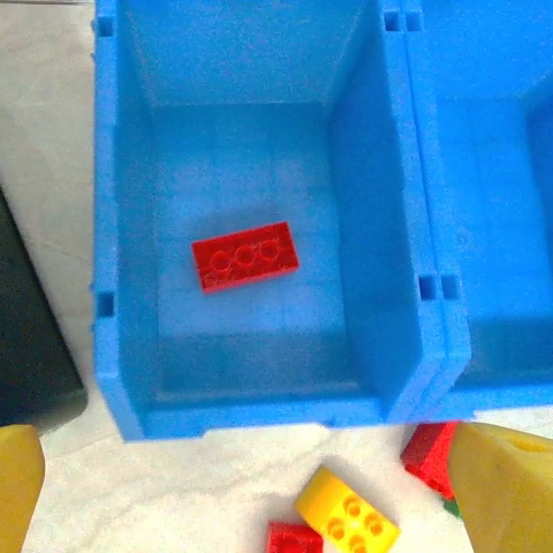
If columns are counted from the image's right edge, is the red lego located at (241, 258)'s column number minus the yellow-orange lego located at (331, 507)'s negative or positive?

Positive.

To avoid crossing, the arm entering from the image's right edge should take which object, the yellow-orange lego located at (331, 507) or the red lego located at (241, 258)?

The yellow-orange lego.

